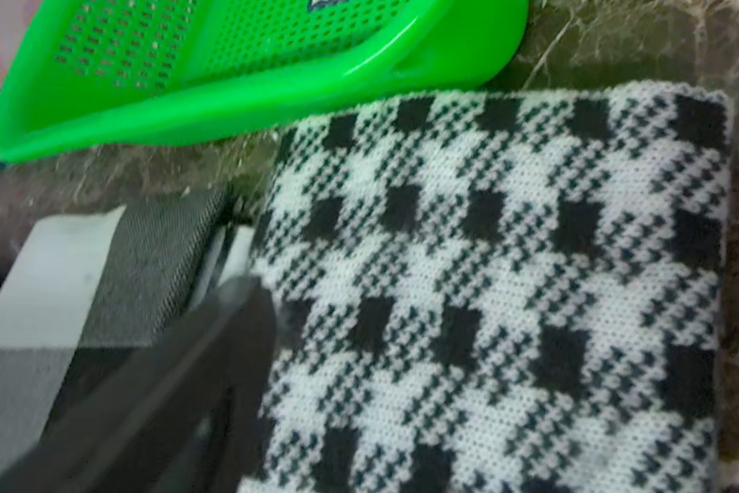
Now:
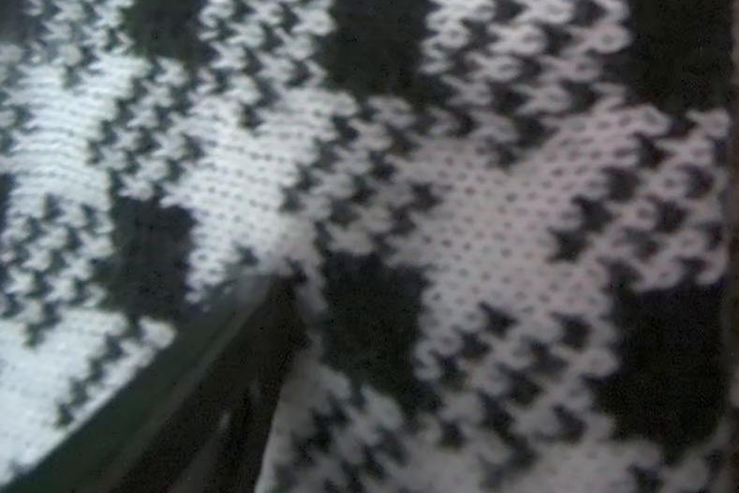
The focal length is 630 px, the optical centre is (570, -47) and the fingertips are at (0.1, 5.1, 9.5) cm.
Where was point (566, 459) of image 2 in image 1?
[642, 419]
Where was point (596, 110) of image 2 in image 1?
[660, 261]
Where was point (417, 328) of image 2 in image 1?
[583, 359]
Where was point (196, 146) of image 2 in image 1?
[488, 281]
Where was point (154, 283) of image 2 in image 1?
[458, 348]
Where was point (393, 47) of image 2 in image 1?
[583, 233]
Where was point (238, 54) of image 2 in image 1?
[514, 238]
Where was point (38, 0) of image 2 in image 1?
[421, 212]
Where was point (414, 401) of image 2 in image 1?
[578, 395]
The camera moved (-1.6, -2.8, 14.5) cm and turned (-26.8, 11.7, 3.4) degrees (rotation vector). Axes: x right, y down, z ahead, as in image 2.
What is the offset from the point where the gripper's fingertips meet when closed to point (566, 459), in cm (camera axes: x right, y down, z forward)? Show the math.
Match in image 1: (642, 419)
Lens distortion: small
Corrected for the turn = (642, 419) rotated by (26.8, -11.7, -3.4) degrees = (524, 59)
Parallax in y = 59 - 459 = -400 px
Pixels from centre = 59 - (-47) = 106 px
Depth = (focal length * move down - pixels from centre * move ahead) / parallax = (630 * (-2.8) - 106 * 14.5) / (-400) = (-1764 - 1537) / (-400) = -3301 / (-400) = 8.3 cm
Right of the camera: about -0.1 cm
Down from the camera: about 6.2 cm
From the fingertips = (right, down, depth) - fingertips = (-0.1, 6.2, 8.3) - (0.1, 5.1, 9.5) = (-0.2, 1.1, -1.2) cm
Between the fingers? yes
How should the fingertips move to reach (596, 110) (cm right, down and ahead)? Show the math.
Match in image 1: (660, 261)
Lens distortion: small, but non-square pixels can throw off triangulation
Depth: about 8.0 cm
Right of the camera: about 0.3 cm
Down from the camera: about 1.8 cm
From the fingertips = (right, down, depth) - fingertips = (0.3, 1.8, 8.0) - (0.1, 5.1, 9.5) = (0.2, -3.3, -1.5) cm
Between the fingers? no
